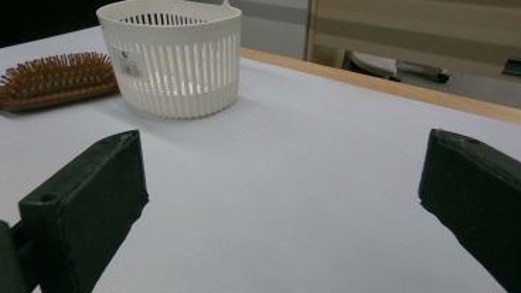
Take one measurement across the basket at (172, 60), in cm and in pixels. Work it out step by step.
True size ≈ 13.8 cm
Edges: (112, 60), (241, 19)
Size in pixels = √((241 - 112)² + (60 - 19)²) = 135 px
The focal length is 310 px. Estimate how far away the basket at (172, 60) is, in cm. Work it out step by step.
Distance from the camera = focal length × true size / size in pixels = 310 × 13.8 / 135 = 31.7 cm
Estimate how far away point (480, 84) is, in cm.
183.0
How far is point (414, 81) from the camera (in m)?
1.85
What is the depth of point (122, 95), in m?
0.34
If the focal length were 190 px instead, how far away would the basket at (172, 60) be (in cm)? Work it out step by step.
Distance from the camera = focal length × true size / size in pixels = 190 × 13.8 / 135 = 19.4 cm
